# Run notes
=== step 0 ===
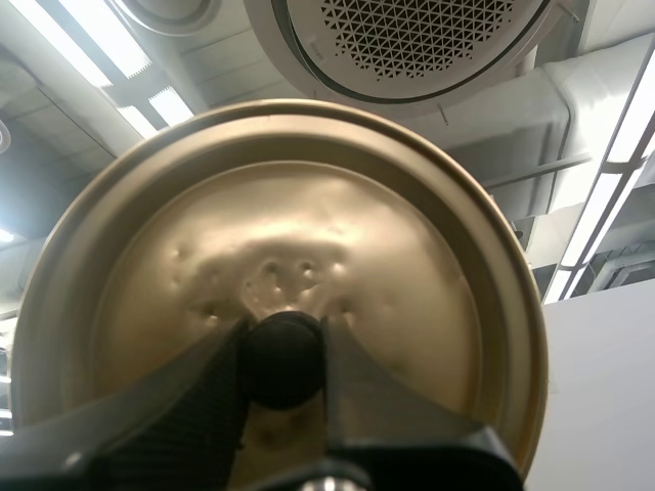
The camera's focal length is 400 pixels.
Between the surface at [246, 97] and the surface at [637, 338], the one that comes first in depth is the surface at [637, 338].
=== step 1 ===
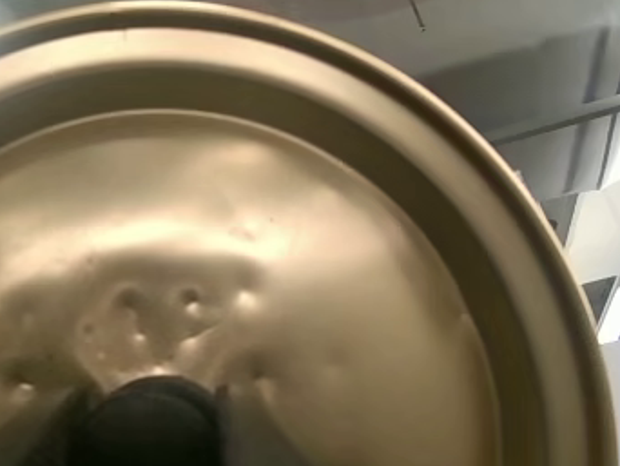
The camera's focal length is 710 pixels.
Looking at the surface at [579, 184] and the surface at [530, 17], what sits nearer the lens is the surface at [530, 17].
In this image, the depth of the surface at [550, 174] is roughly 7.3 feet.
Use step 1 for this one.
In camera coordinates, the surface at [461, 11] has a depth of 5.7 feet.
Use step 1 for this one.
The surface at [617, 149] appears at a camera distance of 7.1 feet.
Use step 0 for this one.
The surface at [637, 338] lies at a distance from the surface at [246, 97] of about 7.5 feet.
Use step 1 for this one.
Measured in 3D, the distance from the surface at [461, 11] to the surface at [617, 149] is 2.4 feet.
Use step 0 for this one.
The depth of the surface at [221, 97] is 7.6 feet.
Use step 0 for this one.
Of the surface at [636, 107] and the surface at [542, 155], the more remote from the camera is the surface at [542, 155].
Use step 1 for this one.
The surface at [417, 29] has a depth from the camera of 5.7 feet.
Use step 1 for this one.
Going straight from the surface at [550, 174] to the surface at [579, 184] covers 0.4 feet.
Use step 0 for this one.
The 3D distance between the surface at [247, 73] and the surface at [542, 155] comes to 5.2 feet.
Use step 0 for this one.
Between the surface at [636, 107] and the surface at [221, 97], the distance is 6.6 feet.
